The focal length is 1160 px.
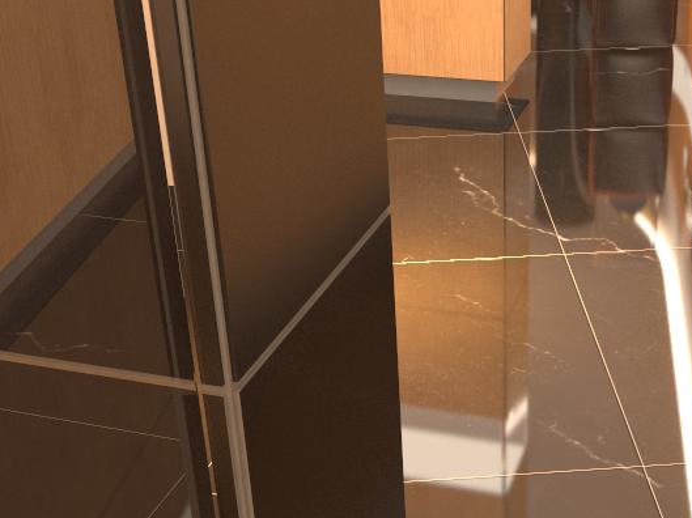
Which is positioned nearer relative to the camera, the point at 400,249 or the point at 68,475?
the point at 68,475

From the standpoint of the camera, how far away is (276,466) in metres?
1.11

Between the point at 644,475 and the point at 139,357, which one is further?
the point at 644,475

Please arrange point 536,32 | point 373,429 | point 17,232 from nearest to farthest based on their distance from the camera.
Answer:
point 17,232 < point 373,429 < point 536,32

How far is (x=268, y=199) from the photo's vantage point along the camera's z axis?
3.38 ft

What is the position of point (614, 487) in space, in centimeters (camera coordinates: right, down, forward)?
(54, 46, 232)

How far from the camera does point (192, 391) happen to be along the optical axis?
3.25 ft

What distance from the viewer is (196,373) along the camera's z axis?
1000 mm

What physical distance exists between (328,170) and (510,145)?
2.97 meters

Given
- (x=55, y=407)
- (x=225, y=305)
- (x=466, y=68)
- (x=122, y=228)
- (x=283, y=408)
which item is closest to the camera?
(x=55, y=407)

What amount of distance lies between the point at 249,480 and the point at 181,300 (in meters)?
0.20

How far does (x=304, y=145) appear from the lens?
1.09 metres

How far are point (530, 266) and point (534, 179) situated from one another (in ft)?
2.05

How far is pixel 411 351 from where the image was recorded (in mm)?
2849

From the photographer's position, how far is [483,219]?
11.5 feet

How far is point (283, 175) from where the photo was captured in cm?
105

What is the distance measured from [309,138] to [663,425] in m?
1.64

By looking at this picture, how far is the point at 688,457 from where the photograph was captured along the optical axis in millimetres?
2387

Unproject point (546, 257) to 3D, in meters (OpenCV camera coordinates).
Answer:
(0.57, -0.01, 3.26)

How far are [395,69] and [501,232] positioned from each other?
51.1 inches

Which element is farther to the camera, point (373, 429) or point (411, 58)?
point (411, 58)

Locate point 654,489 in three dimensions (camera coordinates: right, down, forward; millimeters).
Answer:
(622, 466, 2300)

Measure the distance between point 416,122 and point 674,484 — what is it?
7.43 ft
